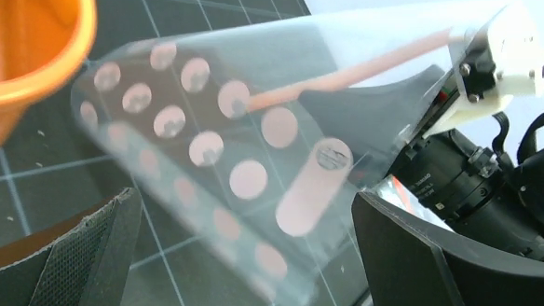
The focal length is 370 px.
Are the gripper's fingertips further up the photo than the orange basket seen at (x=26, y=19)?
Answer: No.
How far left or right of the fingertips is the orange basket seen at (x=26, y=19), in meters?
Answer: Roughly 0.179 m left.
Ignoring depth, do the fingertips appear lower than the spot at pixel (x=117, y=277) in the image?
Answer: No.
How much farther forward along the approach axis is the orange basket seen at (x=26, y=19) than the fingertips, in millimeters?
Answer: I'd say 190 mm.
